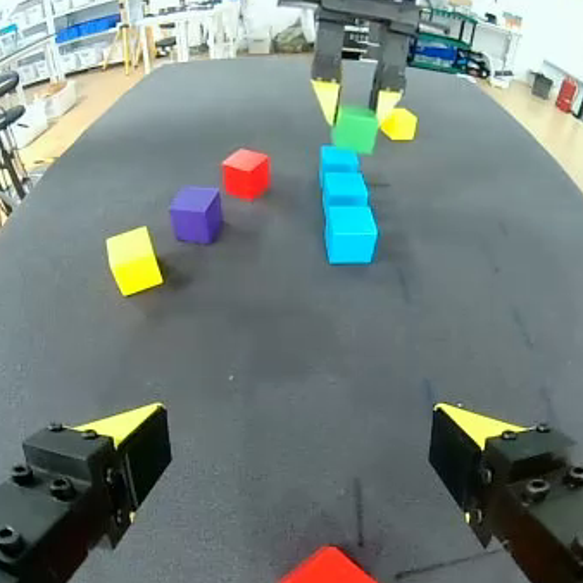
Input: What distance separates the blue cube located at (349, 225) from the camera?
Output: 24.2cm
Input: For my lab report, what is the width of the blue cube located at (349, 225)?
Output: 3.3cm
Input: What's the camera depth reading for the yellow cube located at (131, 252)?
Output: 21.2cm
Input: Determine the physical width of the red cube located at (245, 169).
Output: 3.8cm
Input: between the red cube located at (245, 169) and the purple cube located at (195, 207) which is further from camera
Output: the red cube
